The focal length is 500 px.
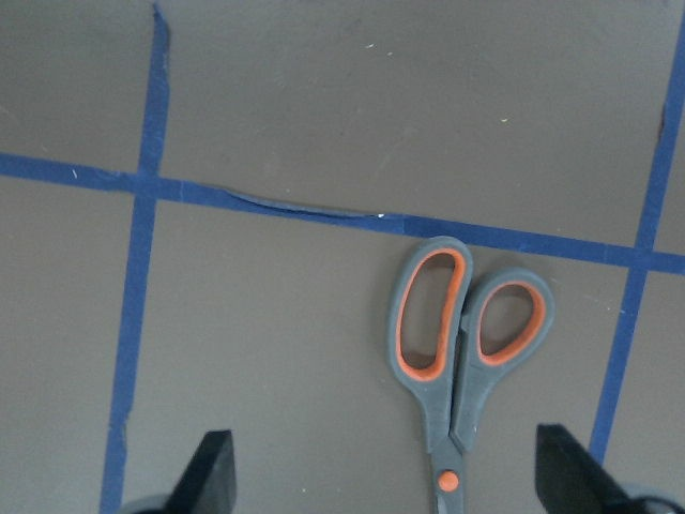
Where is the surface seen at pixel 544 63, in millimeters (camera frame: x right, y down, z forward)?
(93, -91, 230)

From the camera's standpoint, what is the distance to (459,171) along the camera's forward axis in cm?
23.4

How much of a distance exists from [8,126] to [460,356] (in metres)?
0.231

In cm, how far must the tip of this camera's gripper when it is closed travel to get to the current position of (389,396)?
8.6

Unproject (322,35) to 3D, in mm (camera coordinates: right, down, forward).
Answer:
(-9, -99, 221)

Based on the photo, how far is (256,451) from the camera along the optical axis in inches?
9.58

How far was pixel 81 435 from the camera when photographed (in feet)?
0.772

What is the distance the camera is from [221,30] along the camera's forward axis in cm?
21.8

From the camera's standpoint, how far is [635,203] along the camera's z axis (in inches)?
9.53

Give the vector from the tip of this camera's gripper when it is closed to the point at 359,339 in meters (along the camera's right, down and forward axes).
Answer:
(-0.005, -0.019, 0.080)

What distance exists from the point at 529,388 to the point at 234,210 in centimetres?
16.9

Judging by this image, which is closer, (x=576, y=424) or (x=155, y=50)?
(x=155, y=50)

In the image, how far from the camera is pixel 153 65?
0.713 feet

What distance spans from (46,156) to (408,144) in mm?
162

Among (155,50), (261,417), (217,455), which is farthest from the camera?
(261,417)

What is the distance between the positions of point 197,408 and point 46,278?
0.299 feet

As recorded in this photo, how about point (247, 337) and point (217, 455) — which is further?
point (247, 337)

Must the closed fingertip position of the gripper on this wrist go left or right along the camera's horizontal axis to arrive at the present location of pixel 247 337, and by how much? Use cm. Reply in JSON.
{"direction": "left", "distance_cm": 5.8}

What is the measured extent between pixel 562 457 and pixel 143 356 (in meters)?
0.183

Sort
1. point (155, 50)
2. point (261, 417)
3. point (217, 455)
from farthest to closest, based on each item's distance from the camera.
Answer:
point (261, 417) > point (155, 50) > point (217, 455)

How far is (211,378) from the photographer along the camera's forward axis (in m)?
0.237

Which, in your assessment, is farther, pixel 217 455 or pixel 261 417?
pixel 261 417

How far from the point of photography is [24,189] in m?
0.219

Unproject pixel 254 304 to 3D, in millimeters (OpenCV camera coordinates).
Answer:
(-42, 21, 234)

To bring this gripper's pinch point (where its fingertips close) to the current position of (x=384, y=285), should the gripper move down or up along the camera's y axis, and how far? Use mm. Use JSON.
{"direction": "up", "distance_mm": 45}

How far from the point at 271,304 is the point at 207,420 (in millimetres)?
65

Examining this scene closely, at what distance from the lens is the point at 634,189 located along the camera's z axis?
9.48 inches
